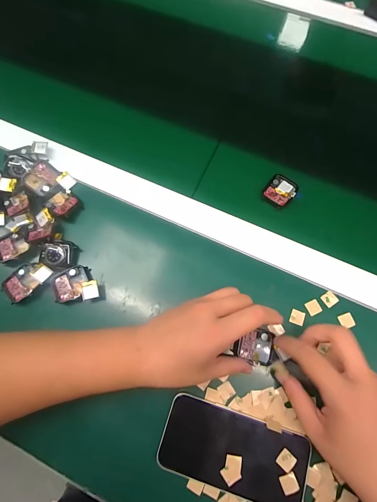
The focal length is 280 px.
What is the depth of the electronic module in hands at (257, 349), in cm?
30.4
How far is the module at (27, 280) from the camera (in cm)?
33.3
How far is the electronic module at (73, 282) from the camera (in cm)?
32.8
